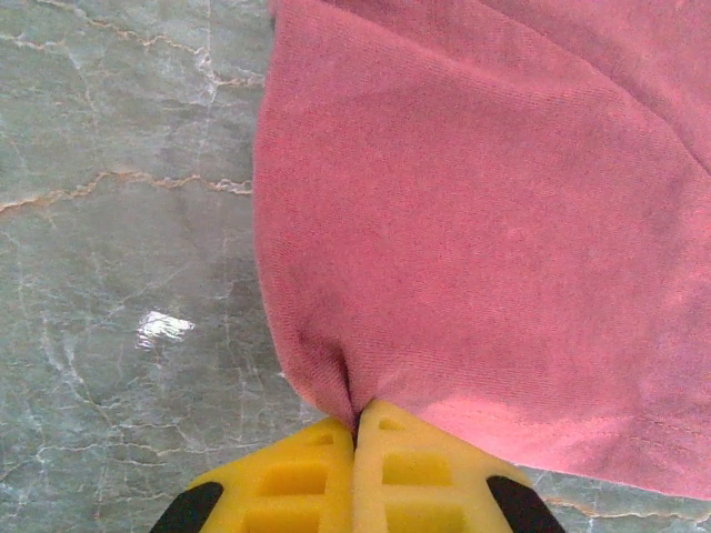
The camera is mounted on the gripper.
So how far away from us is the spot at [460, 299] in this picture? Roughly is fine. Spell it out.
One hundred twenty-two millimetres.
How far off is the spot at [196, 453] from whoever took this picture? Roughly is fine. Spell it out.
One hundred thirty millimetres.
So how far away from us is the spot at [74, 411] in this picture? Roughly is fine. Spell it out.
One hundred twenty-four millimetres.
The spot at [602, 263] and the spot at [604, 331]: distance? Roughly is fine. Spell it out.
Twenty-one millimetres.
